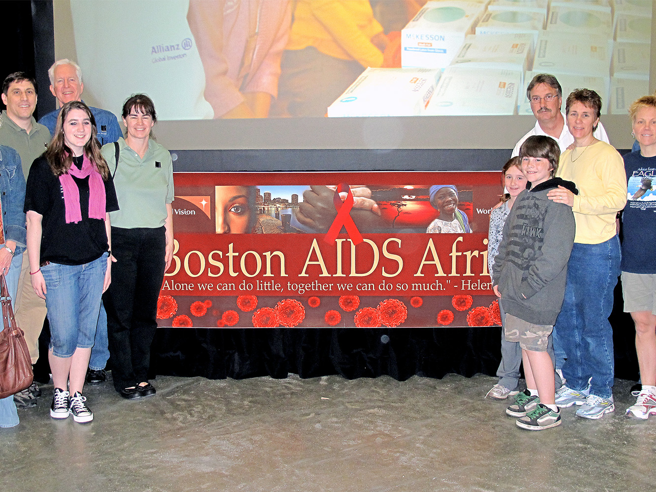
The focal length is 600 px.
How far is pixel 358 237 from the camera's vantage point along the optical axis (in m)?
3.22

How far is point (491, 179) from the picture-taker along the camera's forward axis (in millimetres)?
3222

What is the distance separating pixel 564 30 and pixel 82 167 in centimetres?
263

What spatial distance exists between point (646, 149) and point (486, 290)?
3.42 ft

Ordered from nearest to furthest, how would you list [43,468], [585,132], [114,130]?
[43,468], [585,132], [114,130]

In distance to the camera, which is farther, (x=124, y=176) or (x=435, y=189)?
(x=435, y=189)

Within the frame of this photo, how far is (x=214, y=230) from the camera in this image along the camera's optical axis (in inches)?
127

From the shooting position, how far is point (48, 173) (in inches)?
95.4

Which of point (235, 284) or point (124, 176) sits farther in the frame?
point (235, 284)

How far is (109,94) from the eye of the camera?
135 inches

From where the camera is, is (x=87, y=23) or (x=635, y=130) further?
(x=87, y=23)

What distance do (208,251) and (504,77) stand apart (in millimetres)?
1892

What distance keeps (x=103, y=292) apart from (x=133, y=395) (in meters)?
0.55

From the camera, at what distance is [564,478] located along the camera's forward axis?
78.9 inches

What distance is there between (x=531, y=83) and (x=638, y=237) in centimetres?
89

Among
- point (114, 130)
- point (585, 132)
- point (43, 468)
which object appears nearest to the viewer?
point (43, 468)

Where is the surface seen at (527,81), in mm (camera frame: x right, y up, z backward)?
(1107, 912, -3340)

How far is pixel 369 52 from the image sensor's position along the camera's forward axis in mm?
3343

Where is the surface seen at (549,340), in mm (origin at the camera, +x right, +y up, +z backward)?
(1001, -425, -2713)

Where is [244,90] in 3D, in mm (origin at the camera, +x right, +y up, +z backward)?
(-475, 881, -3405)

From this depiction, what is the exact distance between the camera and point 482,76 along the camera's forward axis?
3339 mm

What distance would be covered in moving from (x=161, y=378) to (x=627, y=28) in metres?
3.19

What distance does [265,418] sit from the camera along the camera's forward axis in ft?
8.56
